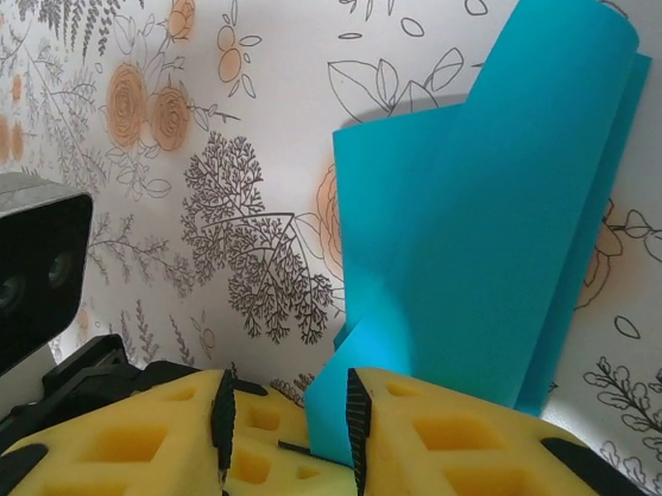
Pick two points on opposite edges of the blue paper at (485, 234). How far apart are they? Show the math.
True size ≈ 5.9 cm
Edges: (339, 189), (586, 265)
Apparent size = √((586 - 339)² + (265 - 189)²) = 258 px
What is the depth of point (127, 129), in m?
0.219
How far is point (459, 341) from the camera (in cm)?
9.6
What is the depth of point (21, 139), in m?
0.336
